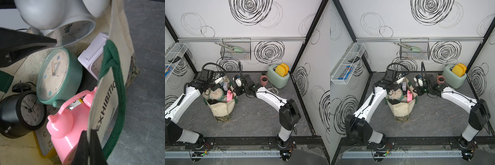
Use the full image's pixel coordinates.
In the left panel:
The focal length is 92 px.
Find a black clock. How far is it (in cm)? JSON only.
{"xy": [20, 112], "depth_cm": 17.9}
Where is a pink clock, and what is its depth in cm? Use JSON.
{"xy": [67, 128], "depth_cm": 11.9}
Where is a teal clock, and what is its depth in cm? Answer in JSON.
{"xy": [57, 74], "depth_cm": 19.6}
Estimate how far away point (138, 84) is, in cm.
27.6
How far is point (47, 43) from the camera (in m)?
0.12
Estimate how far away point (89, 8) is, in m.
0.11
